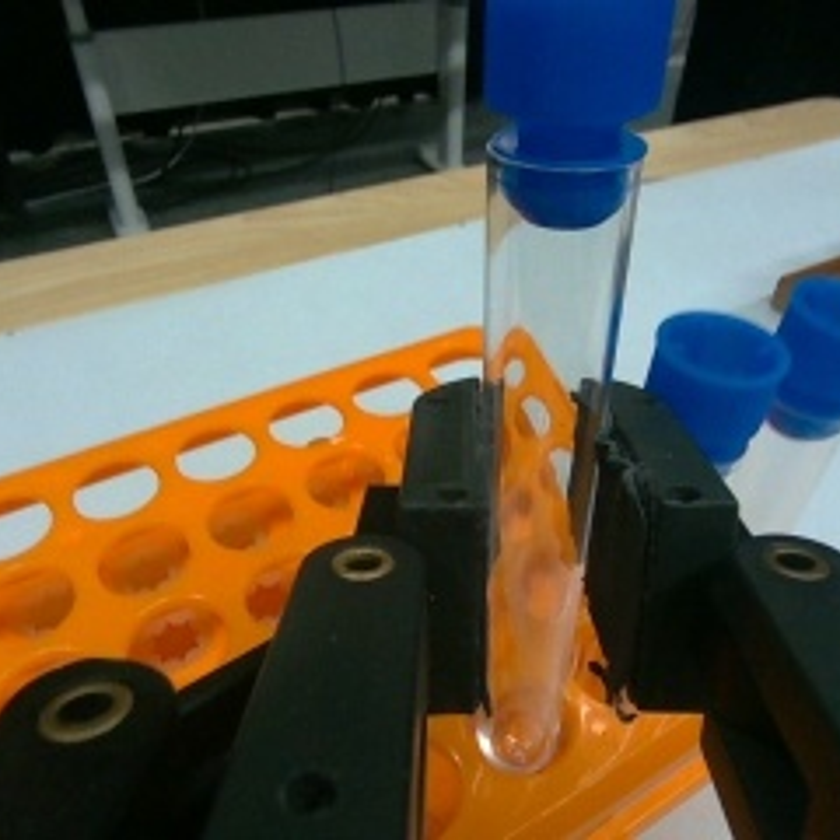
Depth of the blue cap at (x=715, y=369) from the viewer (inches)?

The depth is 3.4 in.

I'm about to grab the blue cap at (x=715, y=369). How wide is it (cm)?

Maybe 1.5 cm.

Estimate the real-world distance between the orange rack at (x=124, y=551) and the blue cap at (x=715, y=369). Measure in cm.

Somewhere around 12.4 cm.

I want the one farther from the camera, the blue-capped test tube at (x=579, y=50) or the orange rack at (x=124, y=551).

Looks like the orange rack.

